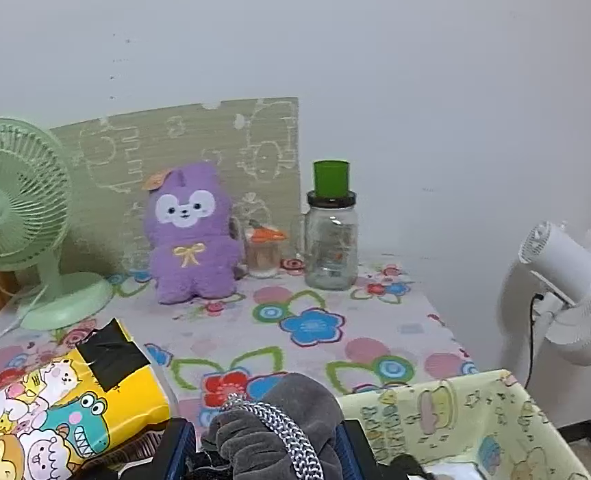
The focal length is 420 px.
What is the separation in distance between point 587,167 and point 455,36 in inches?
16.01

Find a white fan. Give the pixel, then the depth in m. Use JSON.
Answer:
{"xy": [589, 281], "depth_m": 0.624}

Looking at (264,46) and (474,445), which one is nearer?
(474,445)

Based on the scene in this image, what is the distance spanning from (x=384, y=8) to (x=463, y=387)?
61.6cm

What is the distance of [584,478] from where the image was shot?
0.18 meters

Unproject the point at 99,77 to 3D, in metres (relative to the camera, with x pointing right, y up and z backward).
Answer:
(-0.312, 0.285, -0.614)

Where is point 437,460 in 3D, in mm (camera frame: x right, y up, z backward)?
(119, -171, -292)

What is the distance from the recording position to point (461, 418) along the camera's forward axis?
0.924 ft

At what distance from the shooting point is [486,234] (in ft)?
2.58

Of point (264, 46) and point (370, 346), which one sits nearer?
point (370, 346)

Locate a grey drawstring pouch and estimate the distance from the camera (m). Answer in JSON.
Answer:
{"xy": [274, 466], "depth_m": 0.090}

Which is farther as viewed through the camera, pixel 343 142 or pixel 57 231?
pixel 343 142

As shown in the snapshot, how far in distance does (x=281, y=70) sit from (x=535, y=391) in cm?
100.2

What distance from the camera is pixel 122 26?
0.59m

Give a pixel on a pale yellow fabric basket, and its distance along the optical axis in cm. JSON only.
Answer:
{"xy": [541, 446], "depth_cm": 22.4}

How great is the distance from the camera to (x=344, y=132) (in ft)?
2.29

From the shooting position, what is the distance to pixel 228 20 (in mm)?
614

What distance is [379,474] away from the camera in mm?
83

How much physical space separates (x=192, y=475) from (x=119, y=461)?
32mm

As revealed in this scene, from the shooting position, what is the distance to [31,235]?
1.558 ft
